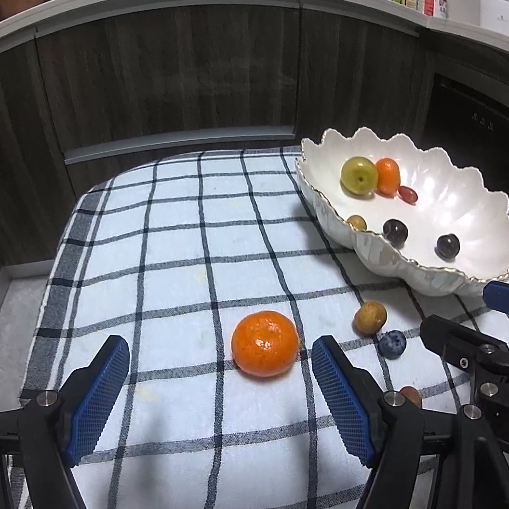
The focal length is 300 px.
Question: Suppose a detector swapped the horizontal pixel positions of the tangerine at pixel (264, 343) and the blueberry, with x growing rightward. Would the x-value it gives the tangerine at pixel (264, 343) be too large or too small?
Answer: too large

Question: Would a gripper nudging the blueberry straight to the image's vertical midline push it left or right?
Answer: left

